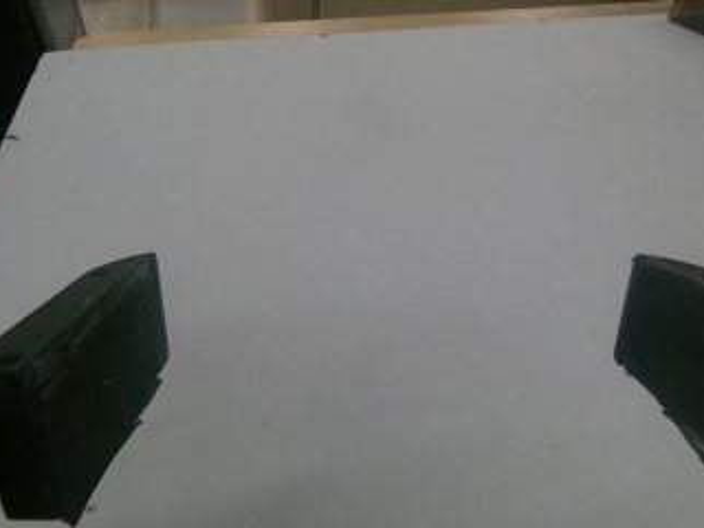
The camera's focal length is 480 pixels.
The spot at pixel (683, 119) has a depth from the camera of 311 millimeters.
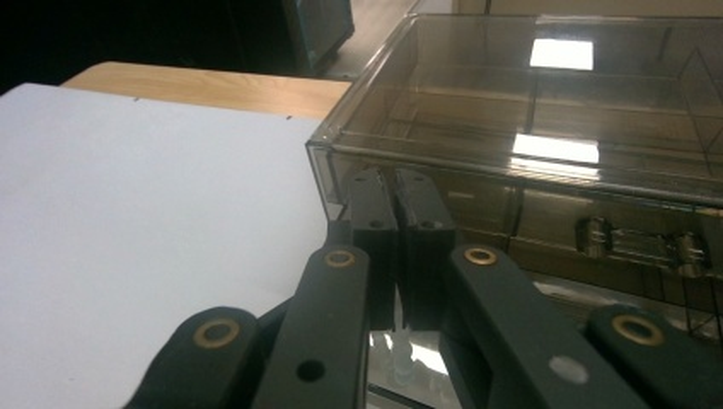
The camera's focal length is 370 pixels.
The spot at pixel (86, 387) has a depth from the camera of 196 millimeters.
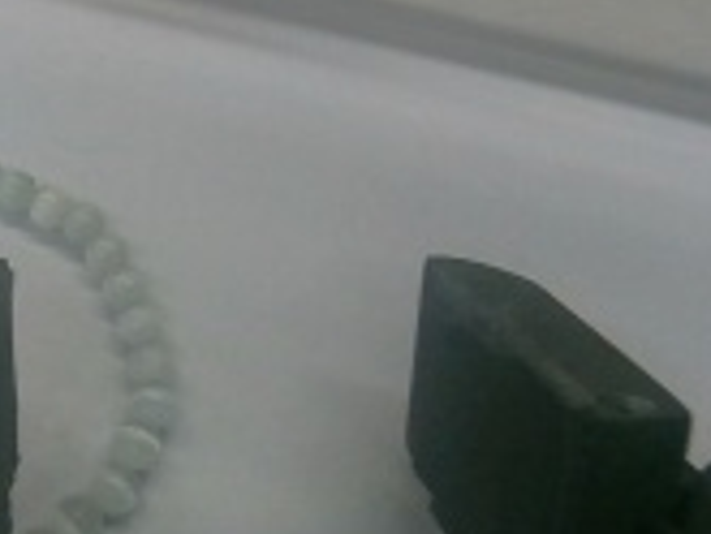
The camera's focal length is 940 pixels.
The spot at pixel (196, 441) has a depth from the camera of 112 millimeters.
